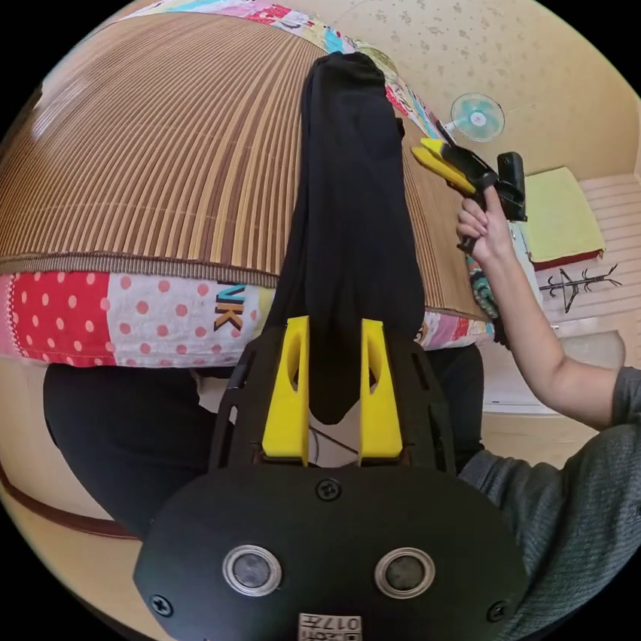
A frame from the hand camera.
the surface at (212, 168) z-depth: 16.7 centimeters.
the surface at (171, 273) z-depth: 14.3 centimeters.
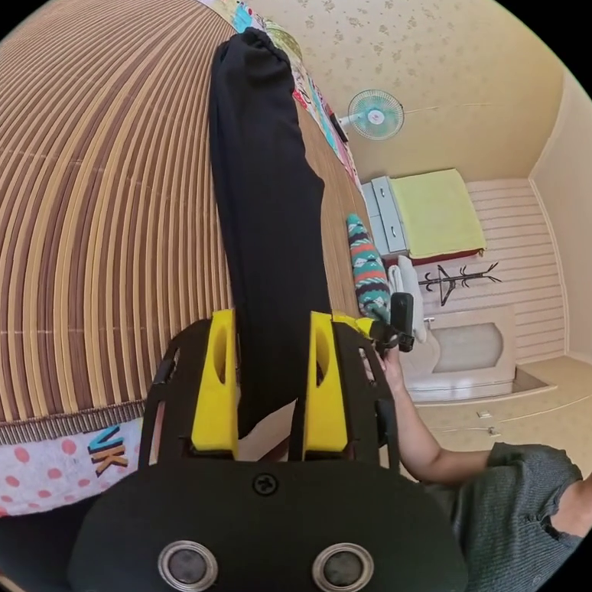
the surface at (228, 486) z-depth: 3.9 centimeters.
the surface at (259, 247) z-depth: 24.7 centimeters.
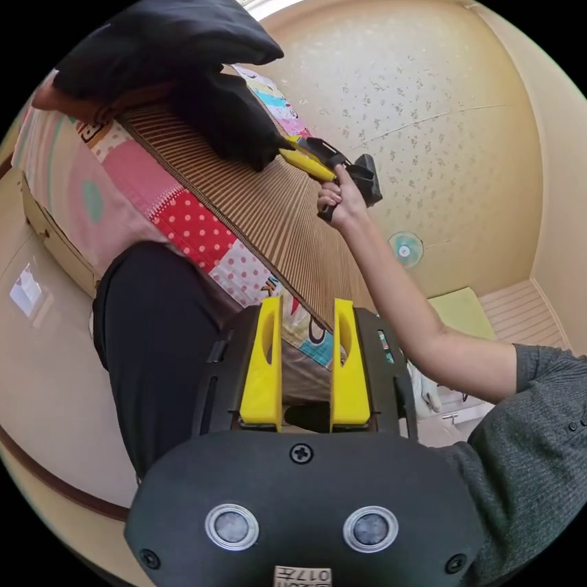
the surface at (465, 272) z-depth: 205.8 centimeters.
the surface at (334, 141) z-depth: 139.7 centimeters.
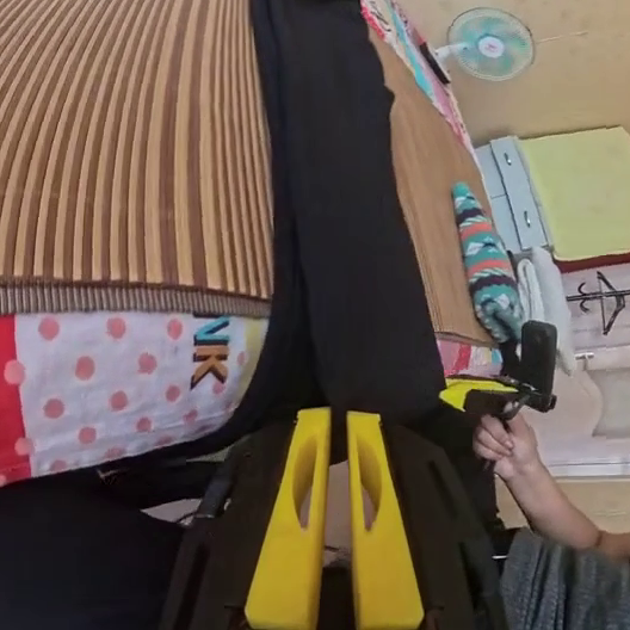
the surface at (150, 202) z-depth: 17.9 centimeters.
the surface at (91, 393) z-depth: 14.0 centimeters.
